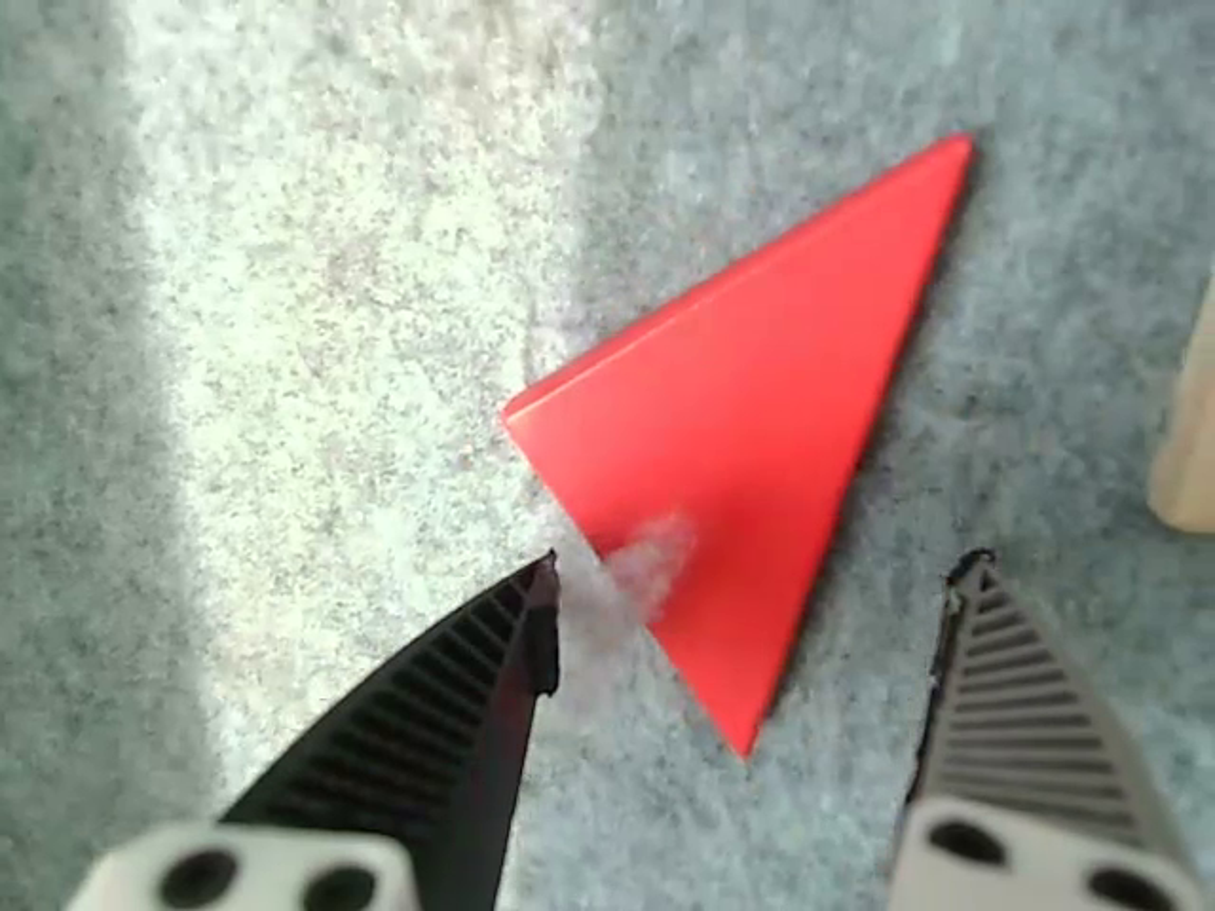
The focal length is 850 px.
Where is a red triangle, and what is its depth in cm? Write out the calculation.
Location: (760, 416)
Endpoints: (594, 347), (864, 449)
Size in the image = √((864 - 594)² + (449 - 347)²) = 289 px
Actual size ≈ 4.0 cm
Depth = focal length × actual size / size in the image = 850 × 4.0 / 289 = 11.8 cm
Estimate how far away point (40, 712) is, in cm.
17.2
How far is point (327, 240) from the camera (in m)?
0.124
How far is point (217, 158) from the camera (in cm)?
12.2
